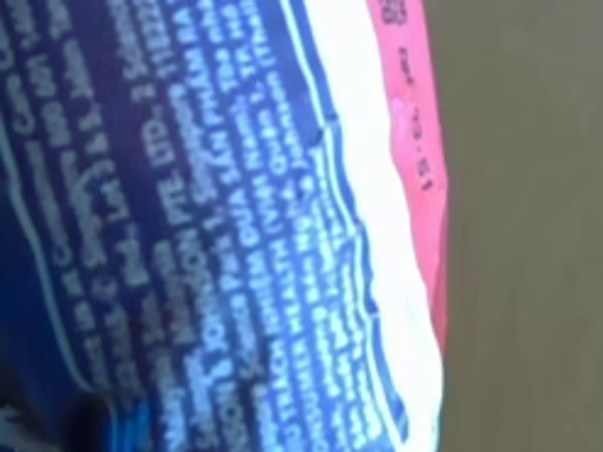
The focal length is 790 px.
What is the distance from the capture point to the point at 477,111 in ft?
0.895

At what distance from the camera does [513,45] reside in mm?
255

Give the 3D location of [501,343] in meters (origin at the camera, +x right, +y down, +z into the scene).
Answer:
(0.090, 0.053, 0.367)

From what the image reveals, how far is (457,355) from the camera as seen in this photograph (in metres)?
0.370

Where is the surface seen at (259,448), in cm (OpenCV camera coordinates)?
(-0.3, 1.8, 6.5)

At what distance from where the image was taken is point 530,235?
0.319 meters

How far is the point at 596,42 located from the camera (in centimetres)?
25.8

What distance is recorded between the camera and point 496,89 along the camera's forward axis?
267 mm

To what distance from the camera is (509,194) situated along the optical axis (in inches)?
11.87

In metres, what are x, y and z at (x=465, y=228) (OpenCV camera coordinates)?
(0.063, 0.001, 0.312)

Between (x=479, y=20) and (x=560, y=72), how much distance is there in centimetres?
3.6

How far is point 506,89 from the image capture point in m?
0.267

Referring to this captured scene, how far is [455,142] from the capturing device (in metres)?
0.281
